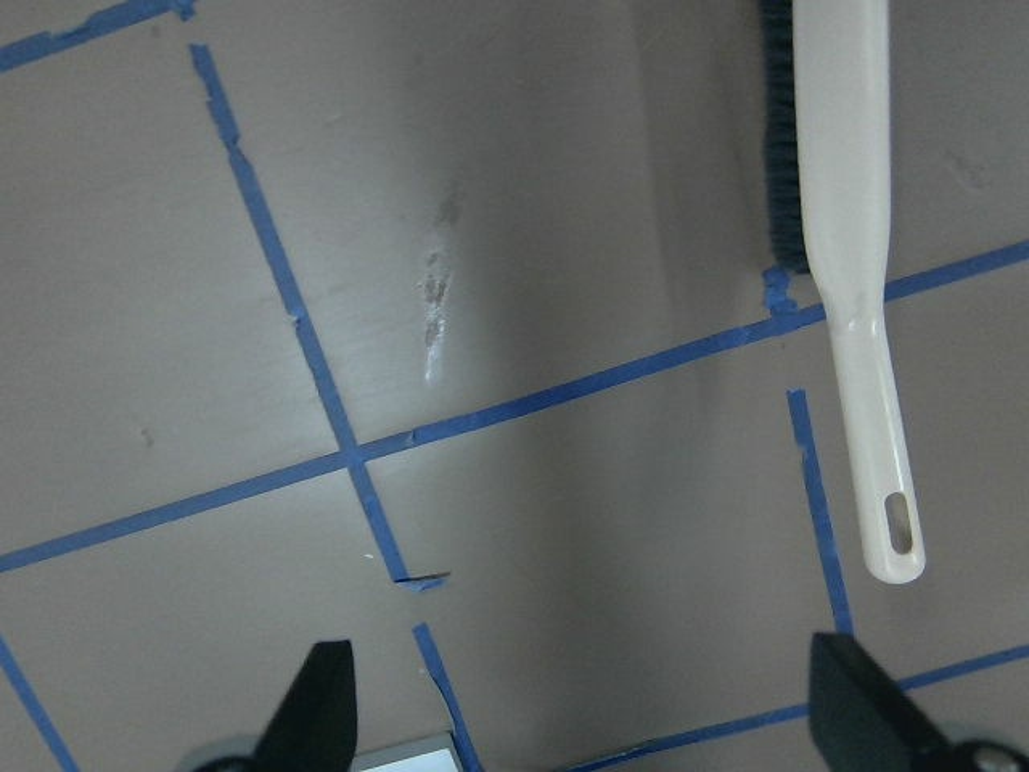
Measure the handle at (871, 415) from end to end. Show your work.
Actual span ≈ 12.5 cm
Opposite edges: (856, 319), (899, 583)
Span in the image = √((899 − 856)² + (583 − 319)²) = 267 px
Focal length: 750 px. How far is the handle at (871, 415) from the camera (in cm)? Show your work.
Depth = focal length × actual span / span in the image = 750 × 12.5 / 267 = 35.1 cm
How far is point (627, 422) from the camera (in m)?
0.406
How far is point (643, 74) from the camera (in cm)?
35.5
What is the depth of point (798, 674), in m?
0.456
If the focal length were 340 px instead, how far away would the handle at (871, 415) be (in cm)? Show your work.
Depth = focal length × actual span / span in the image = 340 × 12.5 / 267 = 15.9 cm
